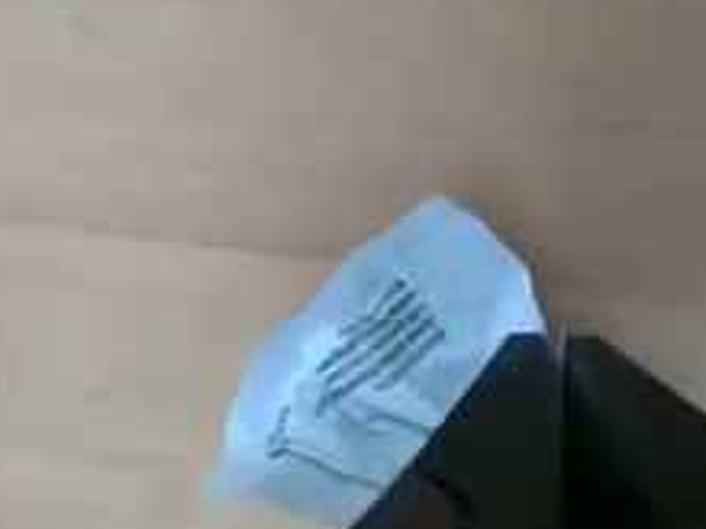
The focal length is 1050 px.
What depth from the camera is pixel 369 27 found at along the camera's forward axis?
102 mm

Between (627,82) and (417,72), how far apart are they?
0.021m

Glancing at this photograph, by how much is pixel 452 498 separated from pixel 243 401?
0.183 feet

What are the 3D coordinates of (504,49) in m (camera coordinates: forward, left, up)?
(0.099, -0.015, 0.021)

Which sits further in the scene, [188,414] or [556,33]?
[188,414]

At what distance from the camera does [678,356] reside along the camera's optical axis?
109 millimetres

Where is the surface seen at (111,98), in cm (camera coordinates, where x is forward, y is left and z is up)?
(11.5, 2.6, 1.8)

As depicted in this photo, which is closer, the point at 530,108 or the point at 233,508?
the point at 530,108

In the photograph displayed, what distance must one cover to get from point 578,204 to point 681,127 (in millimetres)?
13

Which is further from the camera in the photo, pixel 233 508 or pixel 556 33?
pixel 233 508

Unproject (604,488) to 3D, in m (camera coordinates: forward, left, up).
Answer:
(0.082, -0.020, -0.017)

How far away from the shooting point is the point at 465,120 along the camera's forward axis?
103 millimetres

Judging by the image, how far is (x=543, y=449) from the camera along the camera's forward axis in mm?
78

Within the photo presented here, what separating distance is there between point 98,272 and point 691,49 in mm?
74

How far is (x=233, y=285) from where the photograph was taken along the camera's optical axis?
4.85 inches

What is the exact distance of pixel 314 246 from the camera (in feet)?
0.384

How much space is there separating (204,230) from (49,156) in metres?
0.020

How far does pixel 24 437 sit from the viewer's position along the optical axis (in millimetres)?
147

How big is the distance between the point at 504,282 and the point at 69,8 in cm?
5.4

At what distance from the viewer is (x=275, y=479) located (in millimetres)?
125

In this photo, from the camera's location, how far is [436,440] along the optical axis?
8.1 cm
